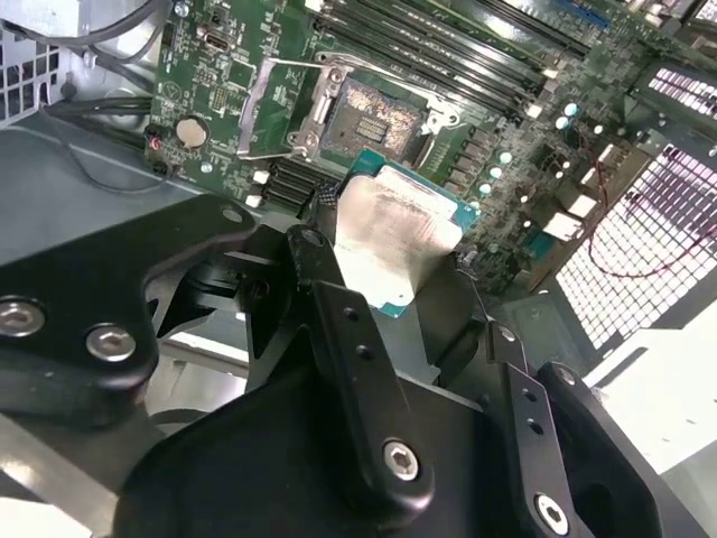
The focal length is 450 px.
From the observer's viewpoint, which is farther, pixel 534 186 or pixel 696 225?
pixel 534 186

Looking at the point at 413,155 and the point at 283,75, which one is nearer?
the point at 283,75

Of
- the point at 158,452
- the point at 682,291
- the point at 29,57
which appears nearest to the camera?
the point at 158,452

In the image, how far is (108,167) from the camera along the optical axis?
30.8 centimetres

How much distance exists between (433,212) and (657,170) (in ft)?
0.683

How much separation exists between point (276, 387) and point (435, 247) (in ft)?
0.296

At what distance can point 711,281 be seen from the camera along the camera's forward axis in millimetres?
211

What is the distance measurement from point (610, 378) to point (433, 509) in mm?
227

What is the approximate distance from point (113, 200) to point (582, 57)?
1.001 feet

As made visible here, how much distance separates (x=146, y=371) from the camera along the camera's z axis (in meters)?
0.061

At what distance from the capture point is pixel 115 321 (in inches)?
2.51

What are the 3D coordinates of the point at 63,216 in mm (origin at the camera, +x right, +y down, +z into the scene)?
(-168, -29, 253)

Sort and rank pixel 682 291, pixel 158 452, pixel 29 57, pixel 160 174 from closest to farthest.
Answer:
pixel 158 452, pixel 682 291, pixel 29 57, pixel 160 174

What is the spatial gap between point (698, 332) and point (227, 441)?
0.234 meters

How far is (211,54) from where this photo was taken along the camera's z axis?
280 millimetres

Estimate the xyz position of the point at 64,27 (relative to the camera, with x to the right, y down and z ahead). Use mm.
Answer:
(-132, -108, 199)

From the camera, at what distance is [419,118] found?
29.6 centimetres

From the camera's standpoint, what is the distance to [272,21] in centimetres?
26.8

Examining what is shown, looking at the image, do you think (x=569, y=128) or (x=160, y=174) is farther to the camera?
(x=160, y=174)

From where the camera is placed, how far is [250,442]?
0.062 m

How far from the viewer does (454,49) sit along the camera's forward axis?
27.3cm

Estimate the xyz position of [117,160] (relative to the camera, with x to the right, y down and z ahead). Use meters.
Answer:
(-0.172, -0.076, 0.317)

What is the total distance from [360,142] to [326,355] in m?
0.251
